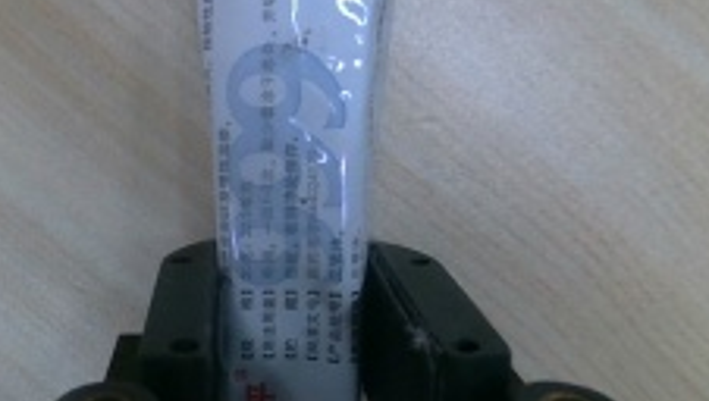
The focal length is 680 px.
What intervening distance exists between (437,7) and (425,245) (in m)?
0.036

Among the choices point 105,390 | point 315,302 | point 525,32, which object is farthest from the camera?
point 525,32

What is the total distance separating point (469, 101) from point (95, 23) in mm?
58

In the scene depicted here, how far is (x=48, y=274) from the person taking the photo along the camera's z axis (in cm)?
10.3

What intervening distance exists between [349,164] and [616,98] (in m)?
0.050

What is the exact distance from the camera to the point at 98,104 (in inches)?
3.96

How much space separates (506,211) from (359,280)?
0.116 feet

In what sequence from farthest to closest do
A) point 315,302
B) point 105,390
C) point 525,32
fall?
point 525,32
point 315,302
point 105,390

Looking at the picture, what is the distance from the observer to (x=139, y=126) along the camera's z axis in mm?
102

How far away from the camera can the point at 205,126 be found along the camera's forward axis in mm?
100

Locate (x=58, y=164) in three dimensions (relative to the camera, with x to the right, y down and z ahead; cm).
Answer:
(-4.6, -0.6, 10.1)

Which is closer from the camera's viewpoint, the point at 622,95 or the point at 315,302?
the point at 315,302

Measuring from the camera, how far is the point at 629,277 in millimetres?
118

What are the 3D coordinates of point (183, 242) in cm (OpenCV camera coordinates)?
(-2.7, 0.7, 10.6)

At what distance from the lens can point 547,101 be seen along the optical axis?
4.39 inches

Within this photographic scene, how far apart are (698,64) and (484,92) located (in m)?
0.031

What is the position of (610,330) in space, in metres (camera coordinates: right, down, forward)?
(0.041, 0.022, 0.119)

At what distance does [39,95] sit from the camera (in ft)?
0.325

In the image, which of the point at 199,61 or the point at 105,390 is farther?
the point at 199,61

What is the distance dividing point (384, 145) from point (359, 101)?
0.089 feet

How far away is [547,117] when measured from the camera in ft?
0.367

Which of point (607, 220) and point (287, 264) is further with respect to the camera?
point (607, 220)

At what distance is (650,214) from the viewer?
0.382 ft
